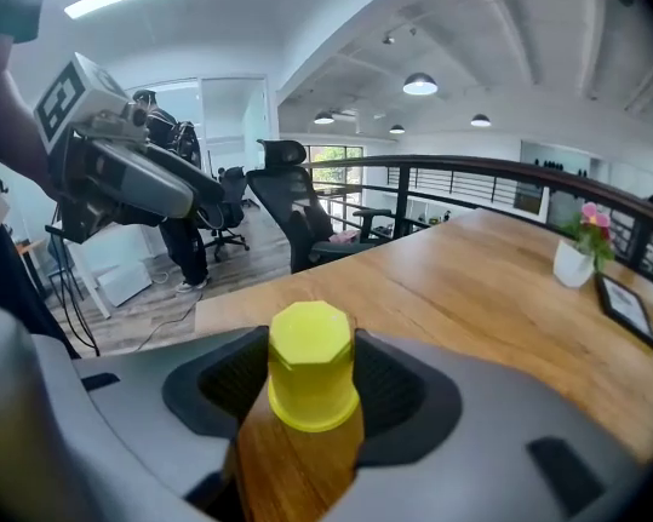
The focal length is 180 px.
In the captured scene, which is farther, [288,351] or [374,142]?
[374,142]

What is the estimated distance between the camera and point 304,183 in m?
1.062

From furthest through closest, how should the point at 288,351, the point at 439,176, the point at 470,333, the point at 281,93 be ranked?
the point at 439,176 > the point at 281,93 > the point at 470,333 > the point at 288,351

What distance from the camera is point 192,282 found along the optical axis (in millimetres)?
1447

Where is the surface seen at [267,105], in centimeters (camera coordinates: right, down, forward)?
(-80.8, -217.7, 197.3)

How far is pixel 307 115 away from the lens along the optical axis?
415.4cm

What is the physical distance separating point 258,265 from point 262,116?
2194 mm

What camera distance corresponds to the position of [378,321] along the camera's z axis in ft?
0.661

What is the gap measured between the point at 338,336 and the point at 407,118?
704.4 centimetres

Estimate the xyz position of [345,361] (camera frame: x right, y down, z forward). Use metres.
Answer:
(0.011, 0.055, 0.095)

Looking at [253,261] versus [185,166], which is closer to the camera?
[185,166]

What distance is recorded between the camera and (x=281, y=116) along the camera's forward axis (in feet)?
12.934

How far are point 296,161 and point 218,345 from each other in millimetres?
1103

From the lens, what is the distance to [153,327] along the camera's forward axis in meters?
1.018

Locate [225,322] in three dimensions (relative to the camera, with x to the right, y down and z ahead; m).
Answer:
(-0.117, 0.075, 0.195)

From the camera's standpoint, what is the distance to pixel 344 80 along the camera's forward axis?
3274 millimetres

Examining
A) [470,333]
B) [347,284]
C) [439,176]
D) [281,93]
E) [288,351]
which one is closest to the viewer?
[288,351]

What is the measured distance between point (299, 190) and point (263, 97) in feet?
7.316

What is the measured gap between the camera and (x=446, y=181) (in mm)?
5049

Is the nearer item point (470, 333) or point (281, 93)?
point (470, 333)

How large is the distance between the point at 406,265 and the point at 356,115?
19.840 ft

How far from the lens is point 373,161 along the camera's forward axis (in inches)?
47.18

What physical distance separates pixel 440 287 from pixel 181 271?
91.29 inches
